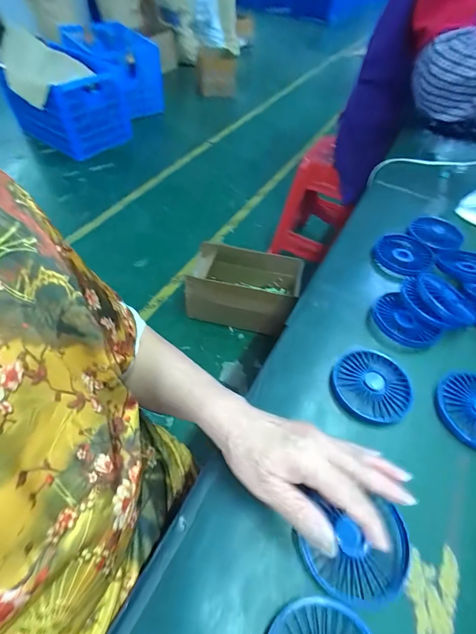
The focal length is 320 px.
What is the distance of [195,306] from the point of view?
3.999ft

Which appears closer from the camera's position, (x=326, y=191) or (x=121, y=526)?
(x=121, y=526)

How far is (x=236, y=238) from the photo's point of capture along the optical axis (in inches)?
61.92

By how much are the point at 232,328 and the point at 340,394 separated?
3.045ft

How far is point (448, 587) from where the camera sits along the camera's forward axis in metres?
0.26

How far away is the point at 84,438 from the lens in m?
0.21

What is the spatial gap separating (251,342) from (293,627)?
100.6 centimetres

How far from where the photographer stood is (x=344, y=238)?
529 mm

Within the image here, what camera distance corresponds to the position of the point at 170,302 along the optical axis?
125.8 centimetres

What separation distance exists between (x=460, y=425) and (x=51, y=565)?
0.38 metres

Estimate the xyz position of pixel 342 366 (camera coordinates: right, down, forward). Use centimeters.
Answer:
(12.3, 5.8, 37.3)

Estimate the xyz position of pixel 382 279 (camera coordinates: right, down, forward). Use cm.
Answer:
(21.5, -5.6, 47.0)

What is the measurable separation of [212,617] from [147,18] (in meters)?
2.60

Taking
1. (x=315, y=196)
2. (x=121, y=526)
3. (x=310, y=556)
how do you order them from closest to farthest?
(x=121, y=526) → (x=310, y=556) → (x=315, y=196)

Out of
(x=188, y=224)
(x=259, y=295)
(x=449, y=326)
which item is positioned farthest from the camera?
(x=188, y=224)

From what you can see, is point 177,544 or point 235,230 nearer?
point 177,544

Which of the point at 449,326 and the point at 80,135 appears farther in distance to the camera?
the point at 80,135

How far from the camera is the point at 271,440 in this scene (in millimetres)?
252

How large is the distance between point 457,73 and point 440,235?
0.43 m

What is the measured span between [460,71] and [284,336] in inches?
28.98

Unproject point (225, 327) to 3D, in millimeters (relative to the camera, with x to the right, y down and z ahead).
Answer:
(-49, 40, 1271)

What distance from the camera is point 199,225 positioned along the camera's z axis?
1683 millimetres

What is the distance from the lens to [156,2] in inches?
70.26
